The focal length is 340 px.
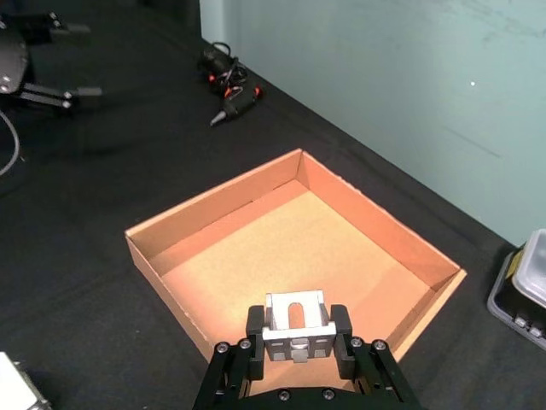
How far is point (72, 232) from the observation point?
0.984 feet

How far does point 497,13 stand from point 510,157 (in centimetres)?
23.2

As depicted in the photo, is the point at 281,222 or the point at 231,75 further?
the point at 231,75

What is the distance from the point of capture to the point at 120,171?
1.186 feet

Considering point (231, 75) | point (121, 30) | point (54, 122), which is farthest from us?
point (121, 30)

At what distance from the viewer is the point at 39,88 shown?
0.894 feet

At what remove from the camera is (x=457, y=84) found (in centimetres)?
59.4

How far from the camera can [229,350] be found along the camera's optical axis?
0.444ft

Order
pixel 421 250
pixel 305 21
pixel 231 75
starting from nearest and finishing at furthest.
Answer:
pixel 421 250 < pixel 231 75 < pixel 305 21

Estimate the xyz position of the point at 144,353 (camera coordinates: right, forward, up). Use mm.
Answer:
(-91, 239, -106)

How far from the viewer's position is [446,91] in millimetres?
614

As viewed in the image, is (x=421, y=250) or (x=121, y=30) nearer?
(x=421, y=250)

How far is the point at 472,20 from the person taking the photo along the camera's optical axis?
0.540 metres

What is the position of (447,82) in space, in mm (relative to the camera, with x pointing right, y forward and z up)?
(319, 607, 224)

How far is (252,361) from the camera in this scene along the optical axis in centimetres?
13.2

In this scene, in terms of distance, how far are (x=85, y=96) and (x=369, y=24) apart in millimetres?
592

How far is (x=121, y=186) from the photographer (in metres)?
0.347

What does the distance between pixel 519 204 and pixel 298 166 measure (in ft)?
1.549

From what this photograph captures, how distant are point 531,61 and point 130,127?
23.24 inches

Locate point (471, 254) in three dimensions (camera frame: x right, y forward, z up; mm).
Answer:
(212, 354, -51)

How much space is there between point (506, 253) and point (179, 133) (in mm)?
403

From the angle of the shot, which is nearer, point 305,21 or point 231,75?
point 231,75

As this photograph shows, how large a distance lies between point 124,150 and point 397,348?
340mm
